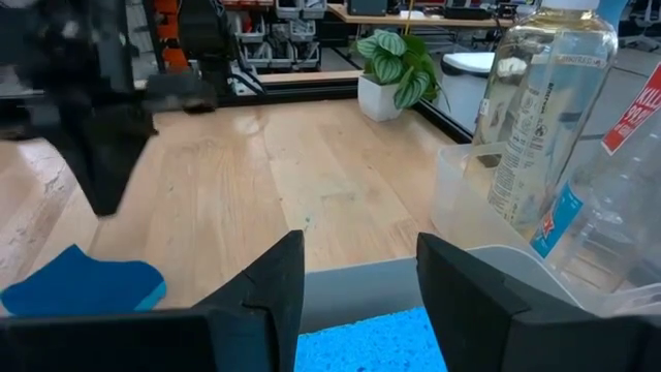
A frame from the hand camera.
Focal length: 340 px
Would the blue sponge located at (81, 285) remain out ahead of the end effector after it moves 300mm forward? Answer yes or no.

No

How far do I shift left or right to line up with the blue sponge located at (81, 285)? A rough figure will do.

That's 220mm left.

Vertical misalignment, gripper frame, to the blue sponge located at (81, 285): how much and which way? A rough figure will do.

Looks like 117mm down.

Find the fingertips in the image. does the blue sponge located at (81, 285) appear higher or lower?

In the image, the blue sponge located at (81, 285) appears lower than the fingertips.

